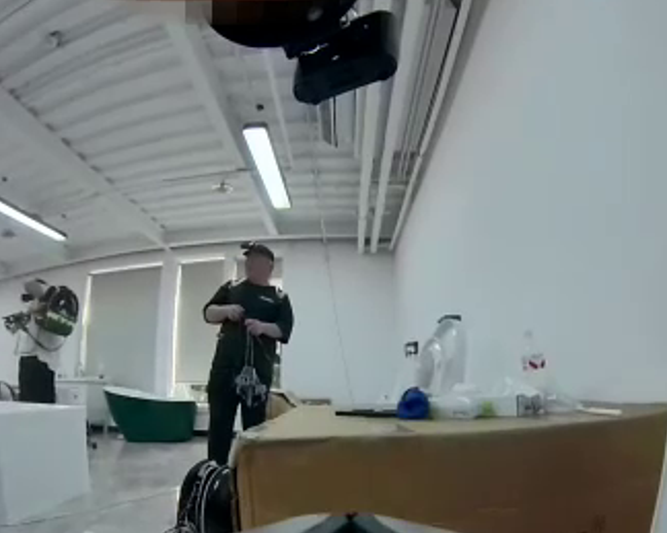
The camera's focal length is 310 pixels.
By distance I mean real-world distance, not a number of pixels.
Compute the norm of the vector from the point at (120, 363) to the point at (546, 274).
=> 4.42 m.
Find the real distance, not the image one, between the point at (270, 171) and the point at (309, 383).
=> 2.21 m.
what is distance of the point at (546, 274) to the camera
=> 0.86 m.
